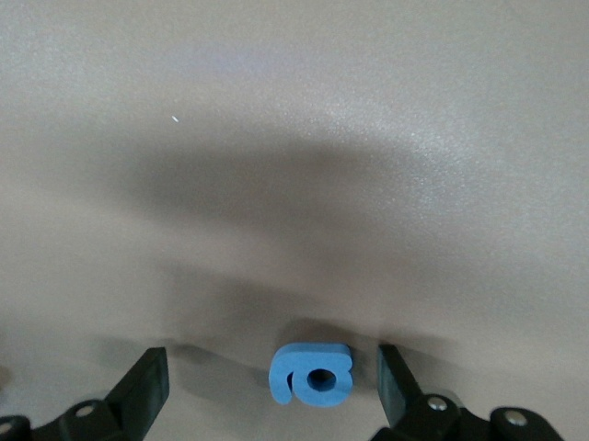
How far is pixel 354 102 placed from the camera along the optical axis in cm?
12.8

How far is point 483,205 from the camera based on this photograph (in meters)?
0.130

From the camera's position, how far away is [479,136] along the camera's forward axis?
12.6 centimetres

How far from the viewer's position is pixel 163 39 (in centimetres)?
12.9

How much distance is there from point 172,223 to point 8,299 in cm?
8.3

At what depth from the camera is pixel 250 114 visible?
0.132 meters

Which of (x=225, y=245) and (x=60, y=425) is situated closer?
(x=60, y=425)

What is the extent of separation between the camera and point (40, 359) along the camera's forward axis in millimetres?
157

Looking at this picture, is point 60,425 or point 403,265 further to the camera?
point 403,265

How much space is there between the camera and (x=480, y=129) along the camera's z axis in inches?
4.94

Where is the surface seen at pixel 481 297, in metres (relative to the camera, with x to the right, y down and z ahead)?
(0.071, 0.029, 0.137)

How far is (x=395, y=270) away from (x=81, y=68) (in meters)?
0.142

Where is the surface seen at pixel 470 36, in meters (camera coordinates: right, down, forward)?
(0.059, -0.063, 0.120)

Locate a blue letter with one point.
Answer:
(311, 374)

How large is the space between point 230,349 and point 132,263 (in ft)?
0.178

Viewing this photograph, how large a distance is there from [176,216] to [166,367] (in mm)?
63

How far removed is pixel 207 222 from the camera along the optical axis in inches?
5.54

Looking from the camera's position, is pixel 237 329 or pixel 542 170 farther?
pixel 237 329
